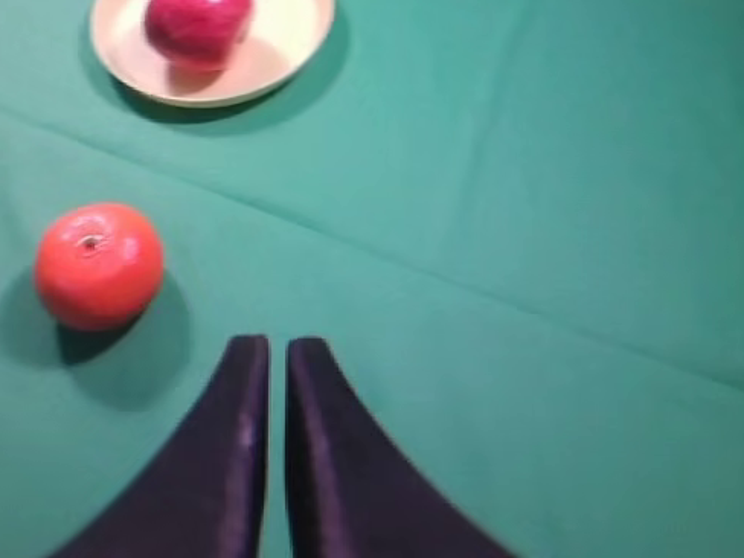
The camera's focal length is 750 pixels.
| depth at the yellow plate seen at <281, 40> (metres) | 0.577 |
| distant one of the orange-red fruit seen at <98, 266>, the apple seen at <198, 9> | apple |
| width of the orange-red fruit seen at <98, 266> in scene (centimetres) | 7.1 |
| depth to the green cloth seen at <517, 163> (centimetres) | 50.7 |
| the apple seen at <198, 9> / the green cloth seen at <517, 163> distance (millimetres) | 237 |
